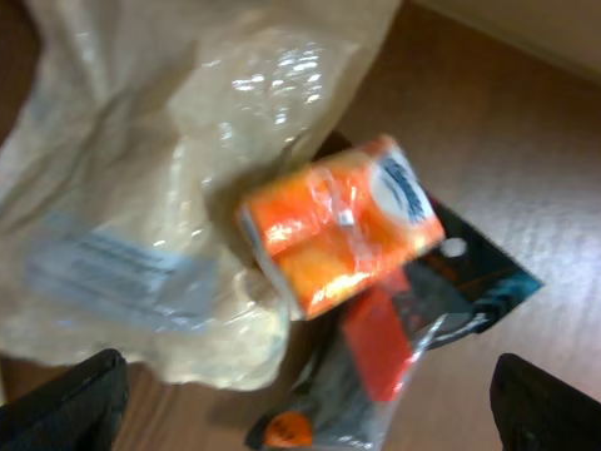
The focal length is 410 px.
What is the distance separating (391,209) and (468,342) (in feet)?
0.33

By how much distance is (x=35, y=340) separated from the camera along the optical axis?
0.546ft

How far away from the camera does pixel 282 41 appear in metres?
0.16

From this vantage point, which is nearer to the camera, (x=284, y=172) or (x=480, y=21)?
(x=284, y=172)

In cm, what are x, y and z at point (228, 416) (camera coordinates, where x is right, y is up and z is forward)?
(-3.4, -9.1, 19.4)

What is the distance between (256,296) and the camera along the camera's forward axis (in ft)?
0.54

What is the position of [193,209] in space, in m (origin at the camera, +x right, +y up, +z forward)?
(-0.041, 0.006, 0.158)

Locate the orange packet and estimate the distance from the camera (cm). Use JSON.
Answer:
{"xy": [343, 226], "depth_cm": 15.4}

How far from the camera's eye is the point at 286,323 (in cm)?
17.9

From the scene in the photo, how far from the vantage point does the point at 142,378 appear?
0.617 ft

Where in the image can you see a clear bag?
(150, 213)

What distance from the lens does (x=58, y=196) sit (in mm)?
165

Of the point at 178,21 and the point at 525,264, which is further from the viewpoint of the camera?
the point at 525,264

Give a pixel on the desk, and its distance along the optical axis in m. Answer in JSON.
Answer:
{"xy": [562, 150], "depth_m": 0.212}

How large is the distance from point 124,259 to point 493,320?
161 mm

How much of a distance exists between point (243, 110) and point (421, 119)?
0.09m

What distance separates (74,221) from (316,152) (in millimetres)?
103

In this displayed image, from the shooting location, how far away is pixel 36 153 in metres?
0.17

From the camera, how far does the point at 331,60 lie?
17.2 cm

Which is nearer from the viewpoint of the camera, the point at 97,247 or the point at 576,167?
the point at 97,247
